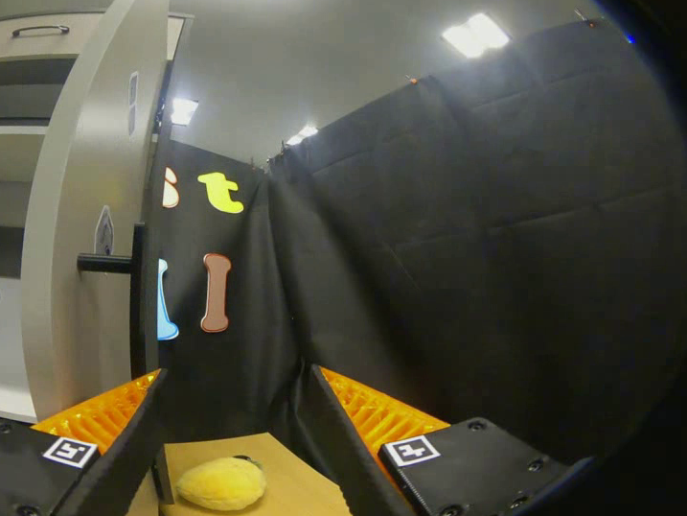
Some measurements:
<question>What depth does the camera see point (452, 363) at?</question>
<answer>Roughly 80.8 cm from the viewpoint.</answer>
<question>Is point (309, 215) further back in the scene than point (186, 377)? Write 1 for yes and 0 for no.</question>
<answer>1</answer>
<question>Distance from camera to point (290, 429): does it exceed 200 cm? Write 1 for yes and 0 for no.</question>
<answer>0</answer>
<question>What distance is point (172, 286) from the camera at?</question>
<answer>Depth: 84.8 cm.</answer>
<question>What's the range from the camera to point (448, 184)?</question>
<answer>Point (448, 184) sits about 84.5 cm away.</answer>
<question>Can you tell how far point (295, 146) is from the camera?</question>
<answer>127.0 cm from the camera.</answer>
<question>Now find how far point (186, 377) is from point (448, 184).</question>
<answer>Straight line: 106.1 cm.</answer>
